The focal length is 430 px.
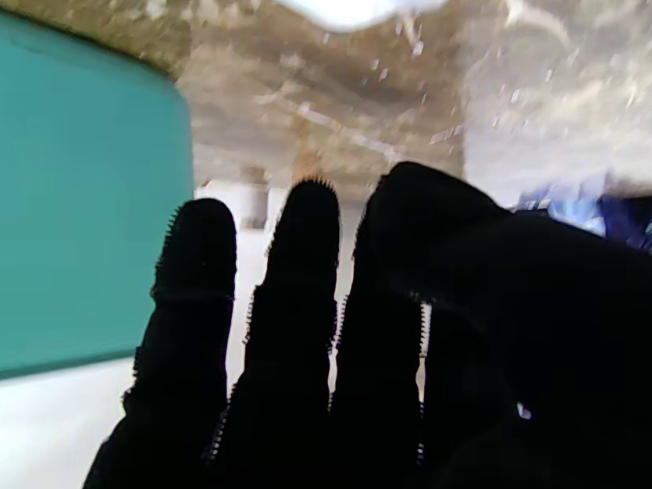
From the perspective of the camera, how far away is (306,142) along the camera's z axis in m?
0.382

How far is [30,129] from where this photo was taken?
18.5cm

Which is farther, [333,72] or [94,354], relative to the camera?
[333,72]

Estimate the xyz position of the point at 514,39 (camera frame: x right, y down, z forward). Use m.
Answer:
(0.093, -0.101, 0.203)

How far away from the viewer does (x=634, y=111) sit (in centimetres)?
29.0

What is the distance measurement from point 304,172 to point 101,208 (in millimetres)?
312

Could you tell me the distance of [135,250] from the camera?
8.35 inches

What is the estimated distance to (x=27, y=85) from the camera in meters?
0.185

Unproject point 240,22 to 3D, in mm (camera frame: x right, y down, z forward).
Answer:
(-38, -100, 196)

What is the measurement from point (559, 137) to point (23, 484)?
646mm

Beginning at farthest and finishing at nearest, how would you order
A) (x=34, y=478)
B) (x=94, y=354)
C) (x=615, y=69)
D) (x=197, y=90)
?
(x=34, y=478)
(x=197, y=90)
(x=615, y=69)
(x=94, y=354)

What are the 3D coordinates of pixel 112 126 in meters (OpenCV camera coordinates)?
(-0.100, -0.055, 0.209)

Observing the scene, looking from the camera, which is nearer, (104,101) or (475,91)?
(104,101)

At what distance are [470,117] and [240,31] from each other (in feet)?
0.593

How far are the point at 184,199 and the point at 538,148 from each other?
320 millimetres

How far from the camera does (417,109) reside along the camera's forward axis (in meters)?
0.297

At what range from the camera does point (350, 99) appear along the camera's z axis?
0.922ft

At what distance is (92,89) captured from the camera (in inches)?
8.01

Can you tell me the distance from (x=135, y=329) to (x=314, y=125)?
0.655ft

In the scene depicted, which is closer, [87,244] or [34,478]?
[87,244]

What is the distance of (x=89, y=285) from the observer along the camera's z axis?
0.637ft

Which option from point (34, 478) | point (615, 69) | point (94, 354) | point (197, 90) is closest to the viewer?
point (94, 354)

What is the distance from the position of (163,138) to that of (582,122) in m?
0.296
